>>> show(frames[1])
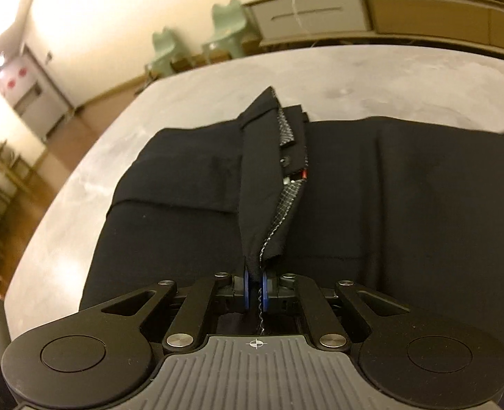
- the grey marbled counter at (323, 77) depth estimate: 0.26 m.
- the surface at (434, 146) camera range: 0.15 m.
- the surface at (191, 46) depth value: 1.86 m.
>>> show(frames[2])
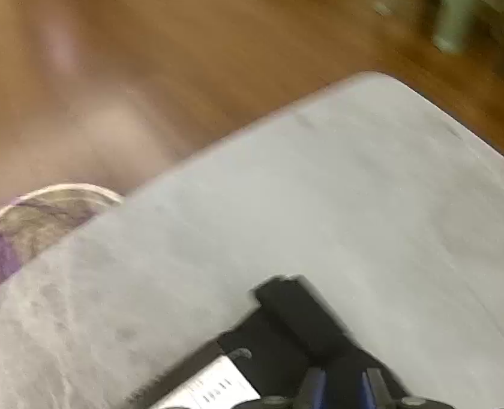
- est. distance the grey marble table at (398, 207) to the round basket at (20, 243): 0.44 m.
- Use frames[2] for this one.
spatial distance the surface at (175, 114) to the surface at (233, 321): 0.85 m.
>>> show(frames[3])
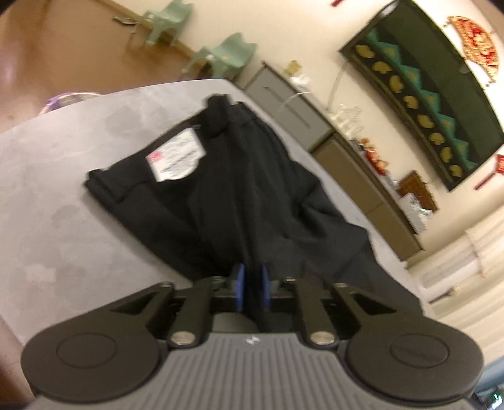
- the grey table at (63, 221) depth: 0.14 m.
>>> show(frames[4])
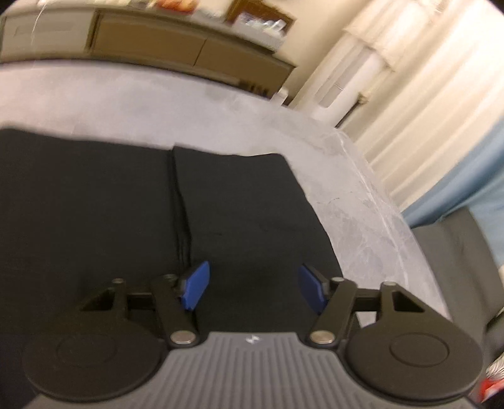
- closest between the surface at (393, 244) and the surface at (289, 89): The surface at (393, 244).
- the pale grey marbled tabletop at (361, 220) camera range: 0.33 m.
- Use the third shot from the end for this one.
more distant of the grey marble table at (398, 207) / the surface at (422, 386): The grey marble table at (398, 207).
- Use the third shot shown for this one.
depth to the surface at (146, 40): 1.40 m.
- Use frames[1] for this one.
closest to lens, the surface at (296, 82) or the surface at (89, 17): The surface at (296, 82).
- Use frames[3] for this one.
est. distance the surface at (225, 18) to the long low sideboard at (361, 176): 1.63 m.
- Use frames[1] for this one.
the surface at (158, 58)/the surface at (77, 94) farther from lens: The surface at (77, 94).
